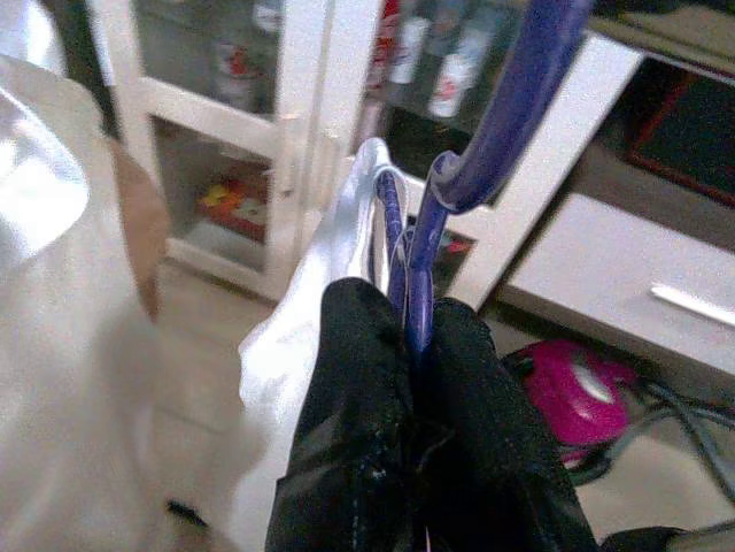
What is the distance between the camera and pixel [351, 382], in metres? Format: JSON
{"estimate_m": 0.063}
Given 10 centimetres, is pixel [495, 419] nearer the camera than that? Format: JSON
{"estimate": true}
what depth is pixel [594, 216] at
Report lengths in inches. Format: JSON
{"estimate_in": 25.2}
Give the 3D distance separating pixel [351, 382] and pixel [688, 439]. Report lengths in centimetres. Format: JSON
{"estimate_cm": 128.3}
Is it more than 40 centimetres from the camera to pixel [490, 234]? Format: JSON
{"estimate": true}
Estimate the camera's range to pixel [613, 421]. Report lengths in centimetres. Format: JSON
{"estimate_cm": 85.0}
